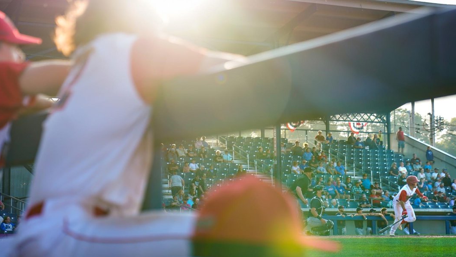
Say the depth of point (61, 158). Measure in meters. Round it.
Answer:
2.9
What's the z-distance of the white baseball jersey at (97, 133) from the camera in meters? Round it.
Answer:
2.8
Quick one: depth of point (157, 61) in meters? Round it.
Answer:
2.8
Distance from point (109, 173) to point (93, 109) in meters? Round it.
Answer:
0.2
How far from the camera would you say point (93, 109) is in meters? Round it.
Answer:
2.8
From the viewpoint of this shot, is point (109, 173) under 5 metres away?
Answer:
yes
